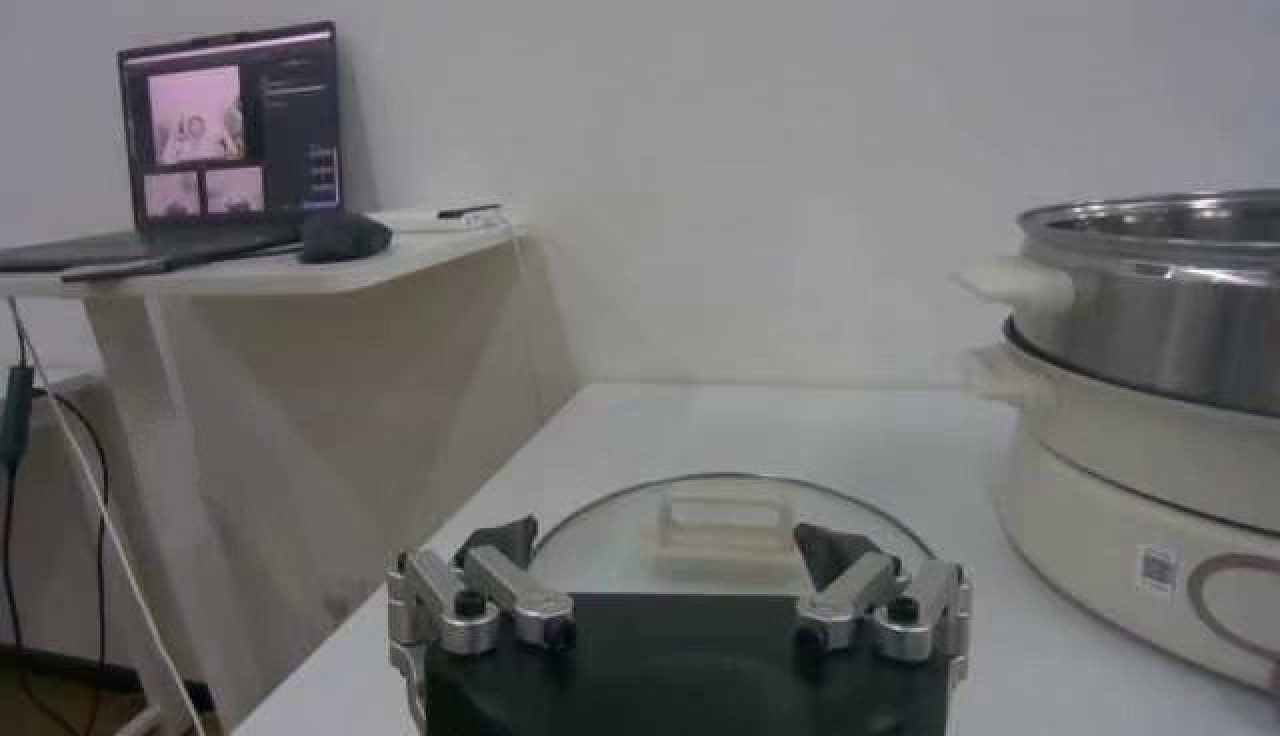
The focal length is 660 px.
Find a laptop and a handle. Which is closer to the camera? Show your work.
Laptop: pixel (233, 147), depth ≈ 85.4 cm
Handle: pixel (1015, 283), depth ≈ 36.9 cm
Compare the depths: 36.9 < 85.4
Closer: handle
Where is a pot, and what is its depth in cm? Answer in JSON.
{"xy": [1141, 285], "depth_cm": 31.4}
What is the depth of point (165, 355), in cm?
105.7
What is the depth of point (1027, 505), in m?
0.423
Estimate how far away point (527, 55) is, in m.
0.753
